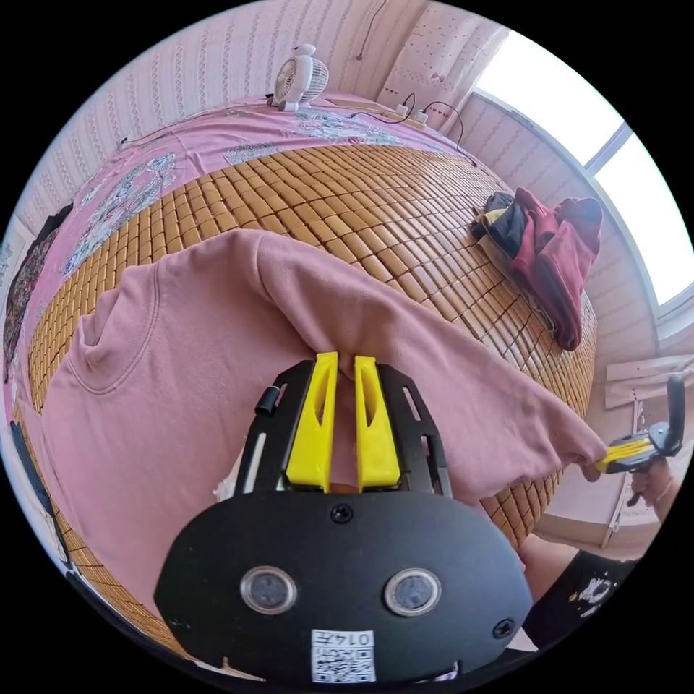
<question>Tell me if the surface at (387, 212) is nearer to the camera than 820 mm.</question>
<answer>Yes</answer>
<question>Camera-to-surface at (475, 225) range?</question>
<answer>374 mm</answer>
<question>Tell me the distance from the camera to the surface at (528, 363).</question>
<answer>314 mm</answer>
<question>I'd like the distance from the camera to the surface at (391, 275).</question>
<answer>292 mm</answer>
